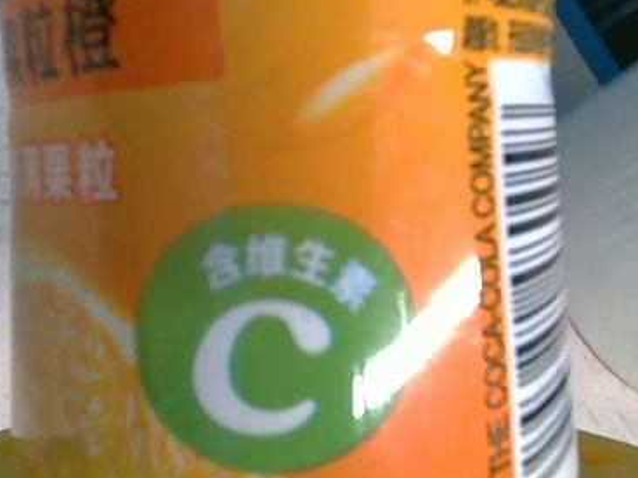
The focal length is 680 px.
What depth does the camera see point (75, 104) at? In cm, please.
5.5 cm
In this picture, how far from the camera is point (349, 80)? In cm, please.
5.2 cm
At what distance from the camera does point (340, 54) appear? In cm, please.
5.1 cm
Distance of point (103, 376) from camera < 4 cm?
no
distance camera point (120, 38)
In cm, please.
5.2 cm
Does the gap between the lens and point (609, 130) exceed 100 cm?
no
